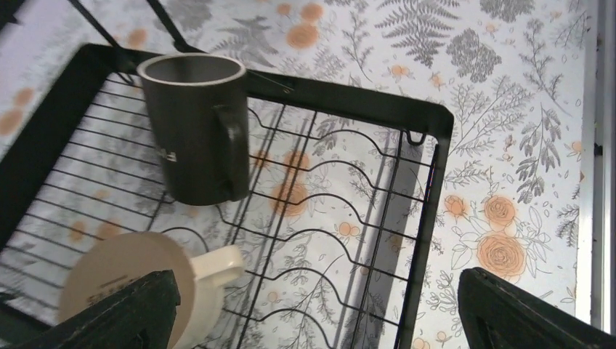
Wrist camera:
**Tell the distance of the fingers tips to the mug seen at (204,125).**
The fingertips are 18.0 cm from the mug seen at (204,125).

**The dish rack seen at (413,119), left or right of the fingertips, and how much?**
Maybe 9.2 cm right.

**how far forward must the claw go to be level with the dish rack**
21.6 cm ahead.

